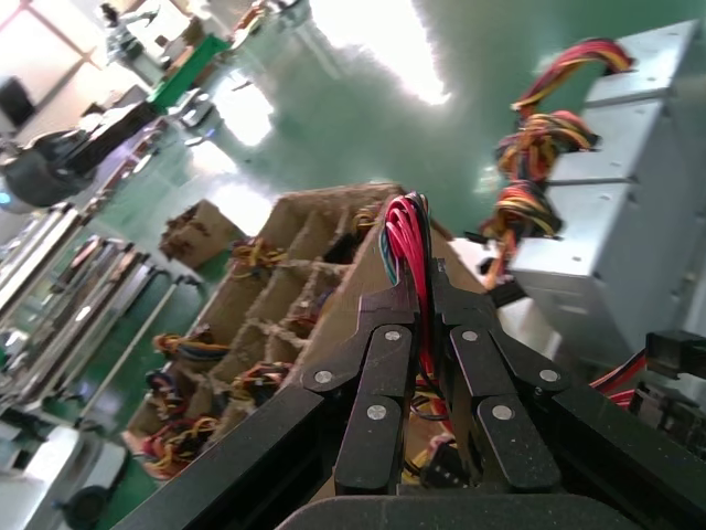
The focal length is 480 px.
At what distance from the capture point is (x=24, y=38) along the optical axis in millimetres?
6738

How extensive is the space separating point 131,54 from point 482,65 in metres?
5.575

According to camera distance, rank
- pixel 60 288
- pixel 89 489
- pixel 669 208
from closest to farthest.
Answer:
pixel 669 208, pixel 89 489, pixel 60 288

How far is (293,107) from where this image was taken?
4536 mm

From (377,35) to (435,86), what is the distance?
151.5cm

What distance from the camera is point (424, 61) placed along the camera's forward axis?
132.63 inches

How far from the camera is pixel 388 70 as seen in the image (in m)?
3.657

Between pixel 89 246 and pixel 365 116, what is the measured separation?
257.2 cm

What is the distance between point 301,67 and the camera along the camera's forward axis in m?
5.117

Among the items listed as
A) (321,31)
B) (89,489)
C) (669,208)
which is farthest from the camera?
(321,31)

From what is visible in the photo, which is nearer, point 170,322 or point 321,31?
point 170,322

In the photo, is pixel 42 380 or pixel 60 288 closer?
pixel 42 380

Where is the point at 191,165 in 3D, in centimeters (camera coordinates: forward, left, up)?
(559.2, 181.8, 113.0)

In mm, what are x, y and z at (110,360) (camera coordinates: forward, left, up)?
(3784, 1838, -729)

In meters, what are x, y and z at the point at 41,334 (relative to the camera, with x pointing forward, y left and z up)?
(3.624, 2.249, -0.501)

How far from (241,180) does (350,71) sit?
1.335m

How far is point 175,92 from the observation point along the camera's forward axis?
6.442 metres

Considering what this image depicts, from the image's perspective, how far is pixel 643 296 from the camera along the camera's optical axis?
360 millimetres

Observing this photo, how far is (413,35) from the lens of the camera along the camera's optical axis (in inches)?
147.46

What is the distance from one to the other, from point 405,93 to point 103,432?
2.987 meters

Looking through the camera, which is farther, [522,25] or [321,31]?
[321,31]

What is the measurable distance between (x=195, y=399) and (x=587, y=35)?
258.1 cm

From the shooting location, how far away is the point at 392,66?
365.4cm
